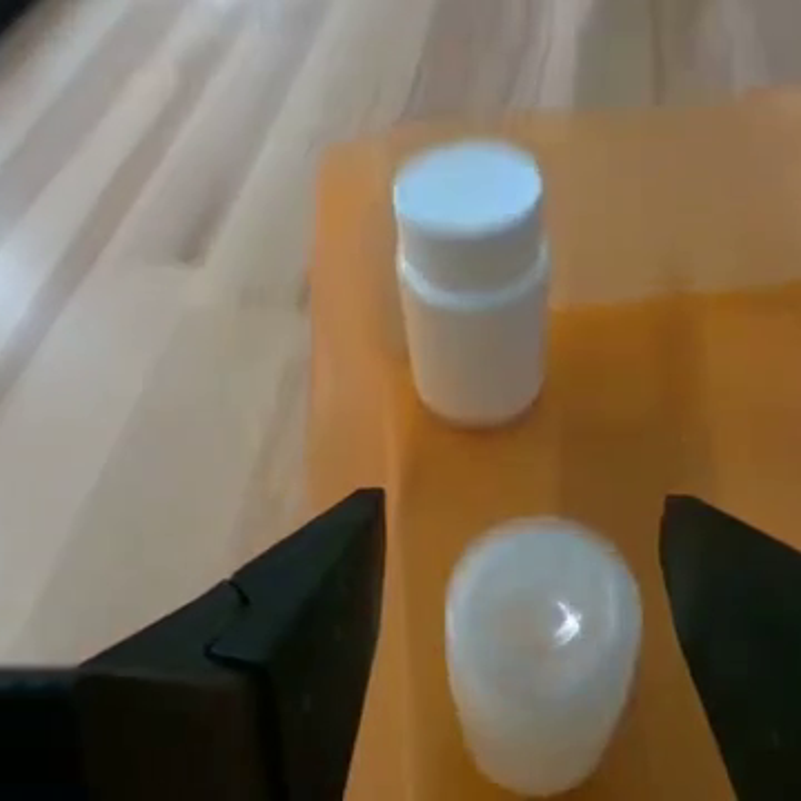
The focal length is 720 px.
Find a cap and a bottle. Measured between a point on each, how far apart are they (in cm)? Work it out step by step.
Cap: at (470, 181), depth: about 17.3 cm
Bottle: at (475, 270), depth: about 16.9 cm
Offset in the image plane: about 2.2 cm
Depth offset = 17.3 - 16.9 = 0.4 cm
Distance = sqrt(offset in the image plane^2 + depth offset^2) = sqrt(2.2^2 + 0.4^2) = 2.2 cm
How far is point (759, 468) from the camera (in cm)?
20.3
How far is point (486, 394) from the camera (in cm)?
20.4
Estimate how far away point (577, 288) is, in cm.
24.9
